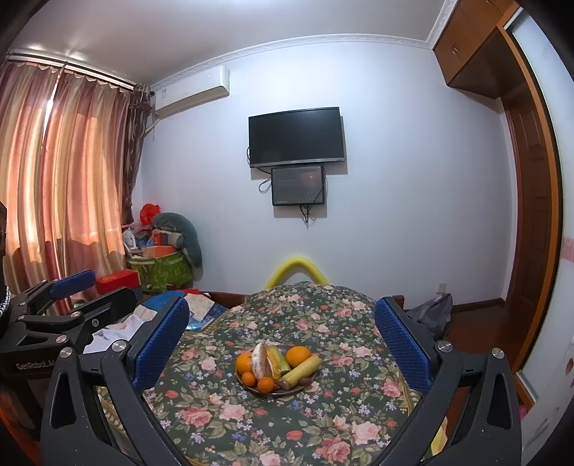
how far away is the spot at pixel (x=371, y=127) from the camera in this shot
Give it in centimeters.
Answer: 146.0 centimeters, roughly.
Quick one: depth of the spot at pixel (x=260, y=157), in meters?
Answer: It's roughly 1.633 meters from the lens.
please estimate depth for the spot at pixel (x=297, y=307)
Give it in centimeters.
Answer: 80.3 centimeters.
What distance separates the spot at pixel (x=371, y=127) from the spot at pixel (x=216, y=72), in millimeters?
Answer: The distance is about 1443 millimeters.
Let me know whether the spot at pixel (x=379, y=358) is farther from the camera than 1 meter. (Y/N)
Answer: N.
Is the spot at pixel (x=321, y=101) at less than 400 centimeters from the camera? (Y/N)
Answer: Y.
